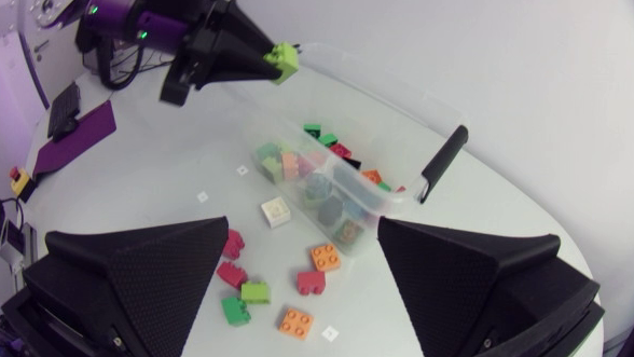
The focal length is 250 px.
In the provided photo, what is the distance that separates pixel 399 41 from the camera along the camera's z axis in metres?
0.462

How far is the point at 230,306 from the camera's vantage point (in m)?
0.240

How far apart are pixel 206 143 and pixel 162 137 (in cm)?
12.3

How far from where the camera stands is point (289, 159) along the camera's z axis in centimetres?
27.7

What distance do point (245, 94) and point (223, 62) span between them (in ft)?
0.248

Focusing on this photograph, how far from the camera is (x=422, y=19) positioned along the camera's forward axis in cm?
39.5

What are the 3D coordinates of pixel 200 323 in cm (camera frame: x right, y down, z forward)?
(-14.4, 18.6, 24.5)

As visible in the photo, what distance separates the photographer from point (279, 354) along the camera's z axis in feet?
0.765

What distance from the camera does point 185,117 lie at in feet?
1.676

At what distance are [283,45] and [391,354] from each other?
372mm

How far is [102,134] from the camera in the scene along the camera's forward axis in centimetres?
46.2

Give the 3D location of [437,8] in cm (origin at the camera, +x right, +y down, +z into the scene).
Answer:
(24.5, -33.0, 35.5)

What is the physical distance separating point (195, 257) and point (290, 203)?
0.302 metres

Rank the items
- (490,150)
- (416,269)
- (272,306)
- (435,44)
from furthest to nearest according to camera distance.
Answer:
1. (490,150)
2. (435,44)
3. (272,306)
4. (416,269)

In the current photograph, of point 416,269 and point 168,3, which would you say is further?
point 168,3

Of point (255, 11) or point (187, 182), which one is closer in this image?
point (187, 182)

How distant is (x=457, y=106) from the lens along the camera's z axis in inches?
17.85

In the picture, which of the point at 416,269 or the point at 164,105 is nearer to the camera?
the point at 416,269

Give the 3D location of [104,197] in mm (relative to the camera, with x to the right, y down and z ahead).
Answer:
(-415, 48, 346)

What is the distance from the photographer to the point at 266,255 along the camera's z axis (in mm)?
318

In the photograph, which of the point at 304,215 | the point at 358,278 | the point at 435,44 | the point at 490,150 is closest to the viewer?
the point at 358,278

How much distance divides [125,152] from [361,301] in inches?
21.63

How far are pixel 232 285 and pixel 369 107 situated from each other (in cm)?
31.1
